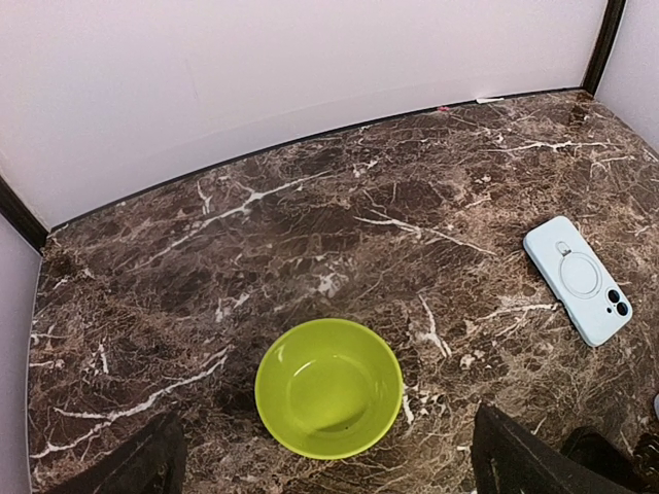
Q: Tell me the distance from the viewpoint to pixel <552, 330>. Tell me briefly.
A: The camera is 30.6 cm from pixel <552, 330>.
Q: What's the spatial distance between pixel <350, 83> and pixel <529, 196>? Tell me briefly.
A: Approximately 30.4 cm.
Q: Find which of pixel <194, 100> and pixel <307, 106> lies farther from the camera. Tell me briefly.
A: Pixel <307, 106> sits farther back.
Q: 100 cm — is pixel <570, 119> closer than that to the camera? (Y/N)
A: Y.
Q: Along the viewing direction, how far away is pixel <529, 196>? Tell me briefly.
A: Pixel <529, 196> sits about 41.4 cm away.
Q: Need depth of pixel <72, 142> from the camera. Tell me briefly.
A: 40.3 cm, roughly.
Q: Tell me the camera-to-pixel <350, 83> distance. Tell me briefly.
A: I'd estimate 49.1 cm.
